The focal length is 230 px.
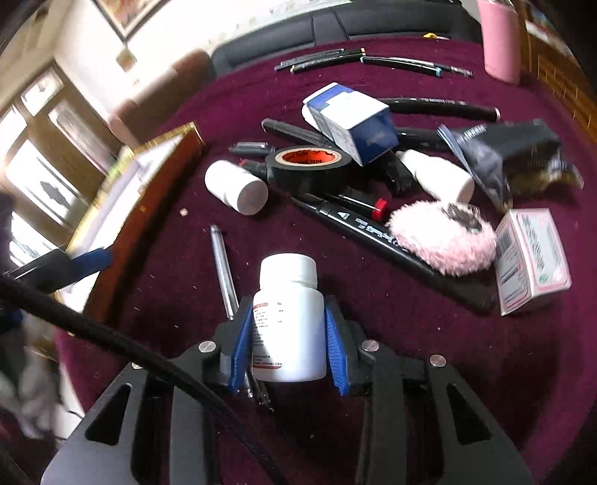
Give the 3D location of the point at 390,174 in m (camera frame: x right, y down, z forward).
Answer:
(0.069, -0.048, 0.138)

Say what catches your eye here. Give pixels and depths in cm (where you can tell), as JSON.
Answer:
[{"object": "white pill bottle", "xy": [288, 316], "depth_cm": 9.6}, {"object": "black tape roll", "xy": [310, 166], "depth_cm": 14.1}, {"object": "silver pen", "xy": [224, 268], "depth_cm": 16.0}, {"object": "black marker", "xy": [372, 231], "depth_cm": 12.0}, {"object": "pink puff", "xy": [444, 236], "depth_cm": 8.1}, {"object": "pink-printed box", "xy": [531, 258]}]

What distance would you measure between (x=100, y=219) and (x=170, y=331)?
33.7 centimetres

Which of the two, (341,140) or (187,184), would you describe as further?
(187,184)

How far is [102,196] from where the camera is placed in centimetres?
33.2

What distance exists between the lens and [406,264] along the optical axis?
110mm

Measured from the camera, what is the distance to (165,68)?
1089mm

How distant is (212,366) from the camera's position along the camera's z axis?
7.1 cm

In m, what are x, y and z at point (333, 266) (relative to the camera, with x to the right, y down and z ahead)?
(0.027, 0.012, 0.133)

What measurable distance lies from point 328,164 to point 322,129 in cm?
5.6

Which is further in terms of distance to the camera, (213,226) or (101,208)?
(101,208)

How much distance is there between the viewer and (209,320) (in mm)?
147

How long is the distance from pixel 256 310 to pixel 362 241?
70mm

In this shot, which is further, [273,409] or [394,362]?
[273,409]

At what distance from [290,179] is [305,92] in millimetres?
220

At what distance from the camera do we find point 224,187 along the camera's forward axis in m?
0.177

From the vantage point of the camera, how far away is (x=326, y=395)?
0.322ft

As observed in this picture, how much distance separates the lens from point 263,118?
0.271m
